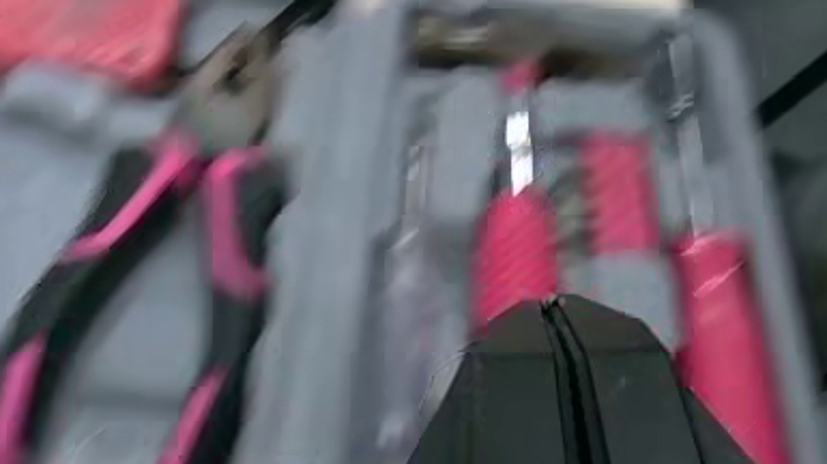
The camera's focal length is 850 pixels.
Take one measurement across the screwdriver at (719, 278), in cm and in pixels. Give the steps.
Real size ≈ 1.8 cm
Edges: (679, 287), (748, 273)
Size in pixels = √((748 - 679)² + (287 - 273)²) = 70 px
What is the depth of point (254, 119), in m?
0.224
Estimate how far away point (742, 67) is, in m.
0.265
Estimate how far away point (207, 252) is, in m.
0.200
